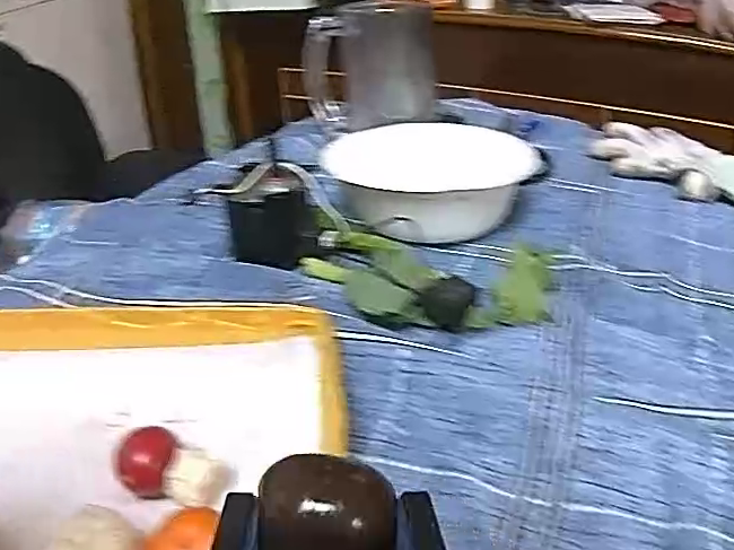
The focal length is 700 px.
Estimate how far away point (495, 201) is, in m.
0.44
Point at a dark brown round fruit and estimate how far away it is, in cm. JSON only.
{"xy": [326, 511], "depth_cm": 11.1}
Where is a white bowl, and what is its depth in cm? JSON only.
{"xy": [414, 194], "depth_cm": 42.3}
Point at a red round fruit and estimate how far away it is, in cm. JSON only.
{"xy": [145, 454], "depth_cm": 27.7}
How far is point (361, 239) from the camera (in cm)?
44.9
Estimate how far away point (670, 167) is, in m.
0.53
